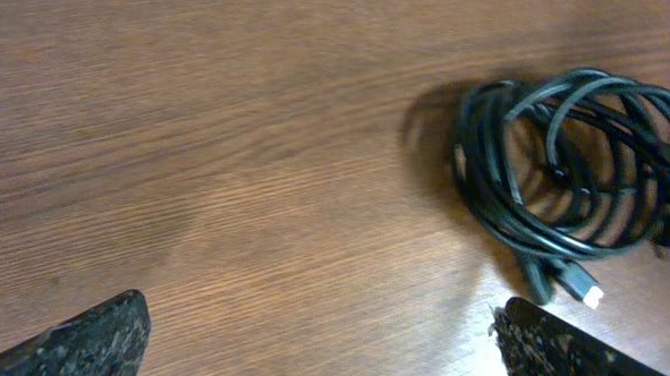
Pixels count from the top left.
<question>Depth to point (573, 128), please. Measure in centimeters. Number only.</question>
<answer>24.8</answer>
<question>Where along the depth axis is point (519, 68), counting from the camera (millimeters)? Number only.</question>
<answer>250</answer>
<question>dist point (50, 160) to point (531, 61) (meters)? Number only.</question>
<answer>0.296</answer>
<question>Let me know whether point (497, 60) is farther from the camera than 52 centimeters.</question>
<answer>nope</answer>
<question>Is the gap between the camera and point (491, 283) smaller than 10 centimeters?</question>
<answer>nope</answer>
